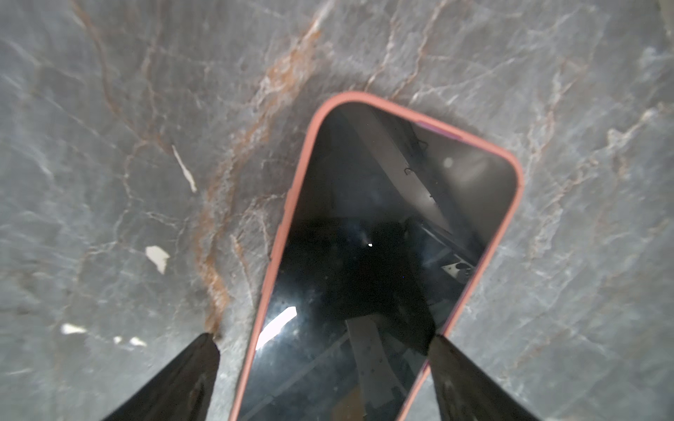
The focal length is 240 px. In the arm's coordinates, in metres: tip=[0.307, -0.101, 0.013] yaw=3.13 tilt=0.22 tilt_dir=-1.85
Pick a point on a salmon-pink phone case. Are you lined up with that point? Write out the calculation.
Salmon-pink phone case: pixel (429, 123)
Going straight down, the gripper lands at: (325, 340)
Offset right in the image ≈ 0.034 m
Offset up in the image ≈ 0.079 m
Image right, in the arm's axes = (cos(yaw), sin(yaw)) = (cos(3.13), sin(3.13)) = (-1.000, 0.012)
Image up, in the arm's axes = (-sin(yaw), cos(yaw)) = (-0.012, -1.000)
Move = offset right * image right + offset up * image up = 0.034 * (-1.000, 0.012) + 0.079 * (-0.012, -1.000) = (-0.035, -0.079) m
Goal = tip + move = (0.307, -0.101) + (-0.035, -0.079) = (0.272, -0.180) m
Distance to move = sqrt((-0.035)^2 + (-0.079)^2) = 0.086 m
Lined up (within 0.02 m)? 0.086 >= 0.02, so no
